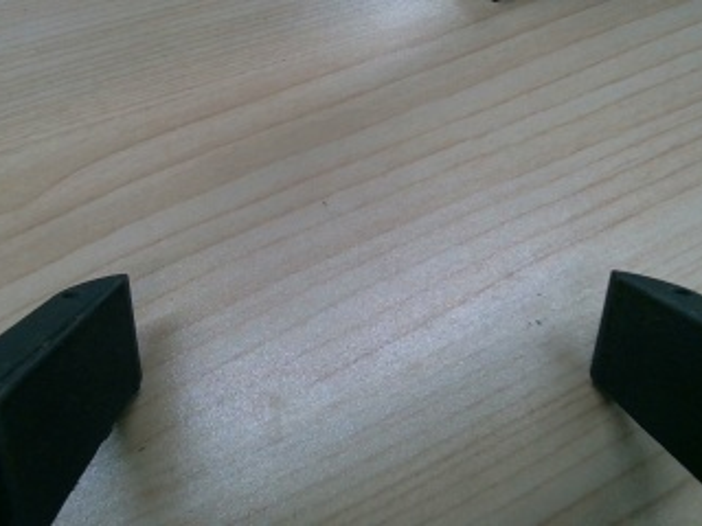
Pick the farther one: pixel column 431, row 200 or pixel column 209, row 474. pixel column 431, row 200
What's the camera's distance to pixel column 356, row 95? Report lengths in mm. 175
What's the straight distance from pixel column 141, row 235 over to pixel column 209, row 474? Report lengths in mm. 74
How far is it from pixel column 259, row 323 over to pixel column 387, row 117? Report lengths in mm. 88
